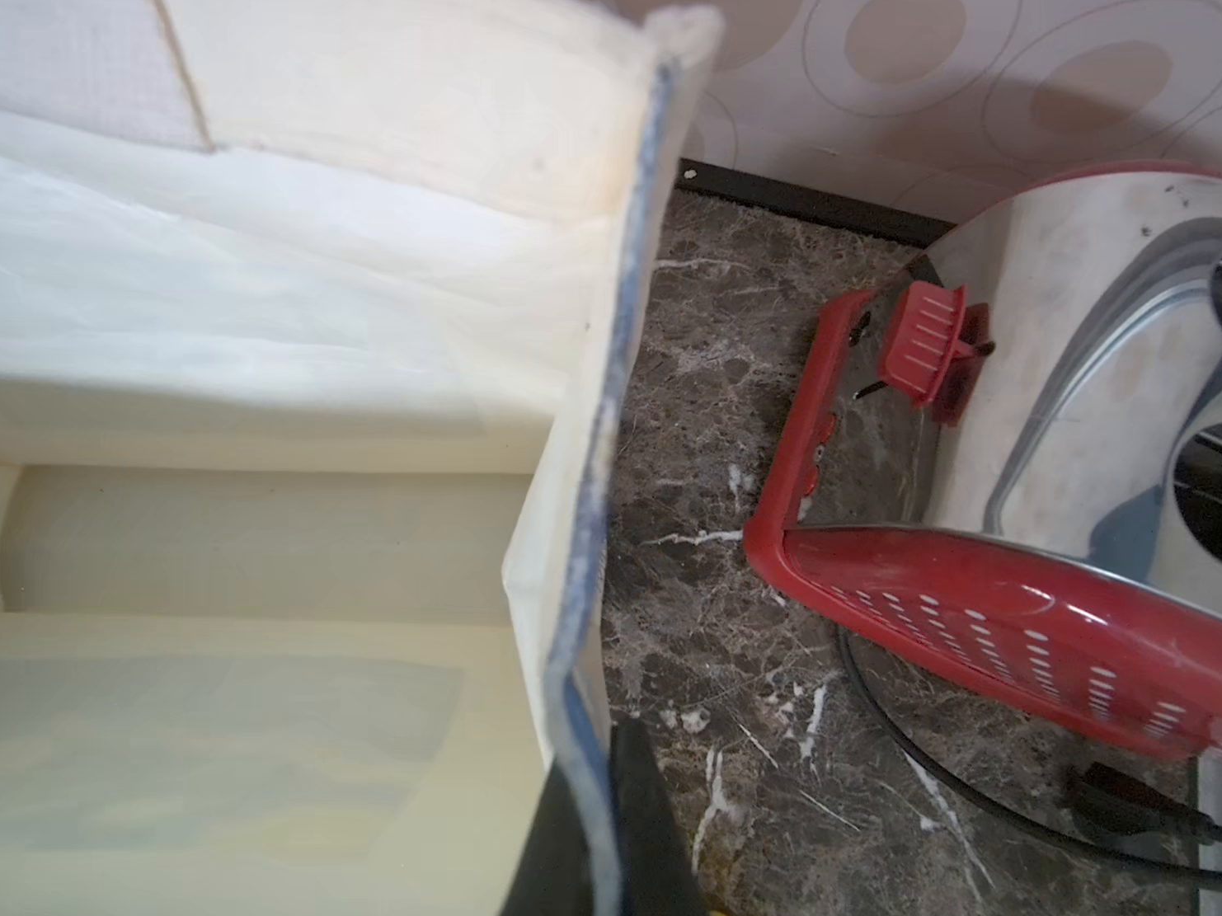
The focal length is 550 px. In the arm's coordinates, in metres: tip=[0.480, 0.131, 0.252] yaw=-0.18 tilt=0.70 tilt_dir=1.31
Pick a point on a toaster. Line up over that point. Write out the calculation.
Toaster: at (1056, 632)
Where the gripper would land: (578, 629)
Gap right in the image ≈ 0.146 m
Gap up in the image ≈ 0.013 m
Image right, in the arm's axes = (cos(yaw), sin(yaw)) = (cos(-0.18), sin(-0.18)) = (0.984, -0.179)
Image up, in the arm's axes = (-sin(yaw), cos(yaw)) = (0.179, 0.984)
Move = gap right × image right + gap up × image up = 0.146 × (0.984, -0.179) + 0.013 × (0.179, 0.984) = (0.146, -0.013) m
Goal = tip + move = (0.480, 0.131) + (0.146, -0.013) = (0.626, 0.118) m
Length of the move = √(0.146² + (-0.013)²) = 0.147 m
Lined up before moving (within 0.02 m)? 0.147 ≥ 0.02, so no
